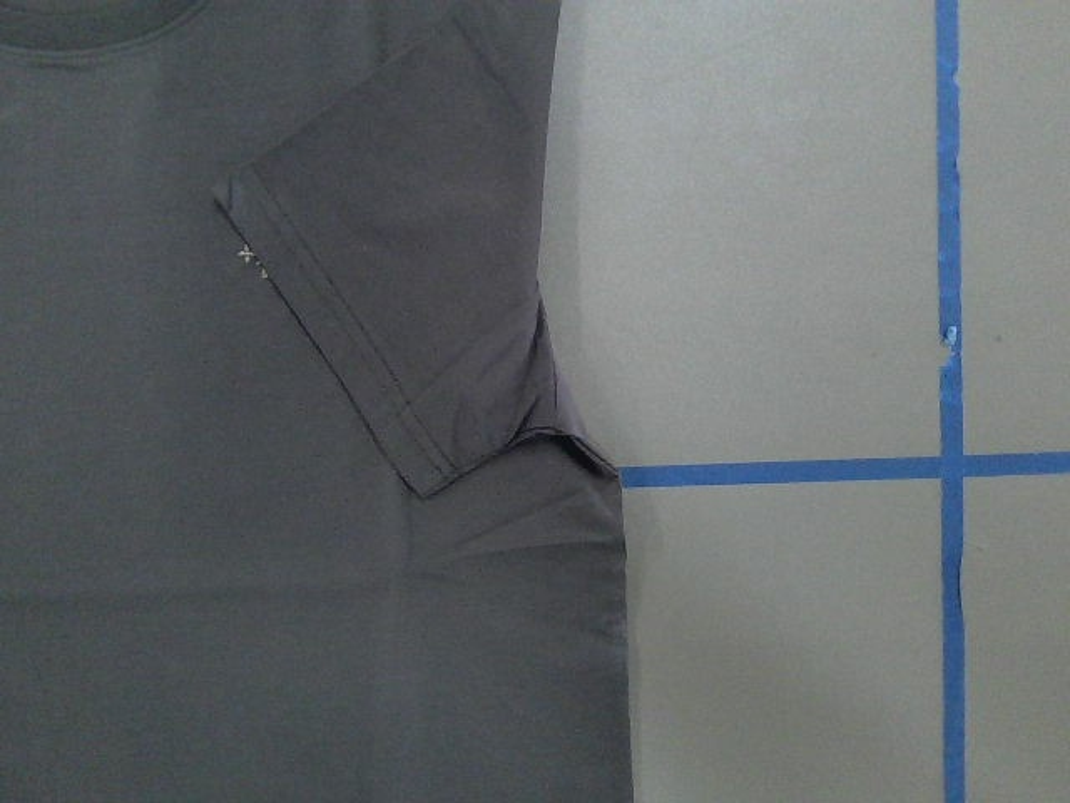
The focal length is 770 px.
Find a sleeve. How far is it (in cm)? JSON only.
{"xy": [392, 216], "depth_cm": 35.6}
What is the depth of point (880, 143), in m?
0.347
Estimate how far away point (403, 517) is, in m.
0.362
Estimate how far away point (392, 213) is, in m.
0.356
